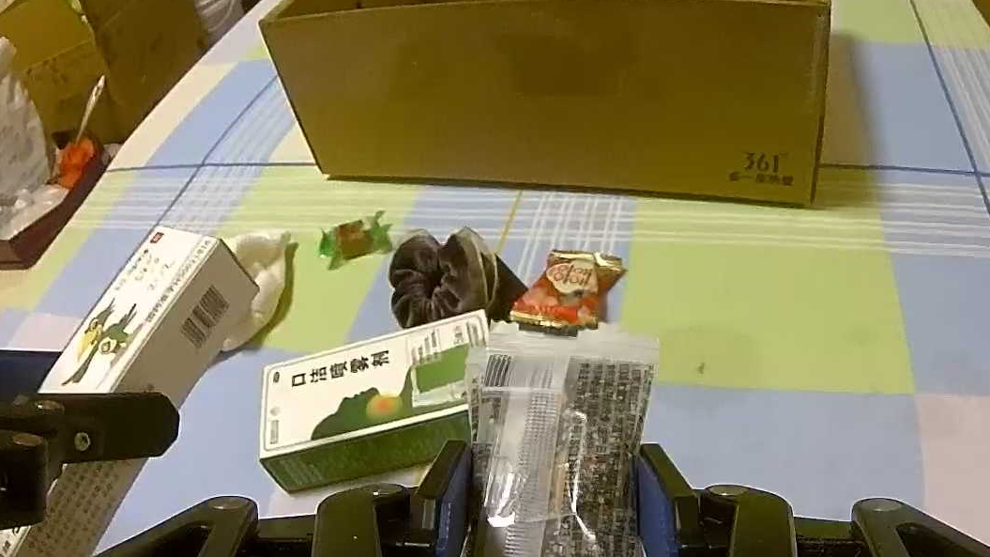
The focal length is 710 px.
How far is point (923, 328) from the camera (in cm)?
32.5
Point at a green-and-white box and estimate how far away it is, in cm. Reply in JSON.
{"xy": [368, 406], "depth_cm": 30.3}
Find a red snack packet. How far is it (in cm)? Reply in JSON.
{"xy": [571, 287], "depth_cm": 35.2}
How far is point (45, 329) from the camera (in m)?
0.421
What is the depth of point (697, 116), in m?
0.370
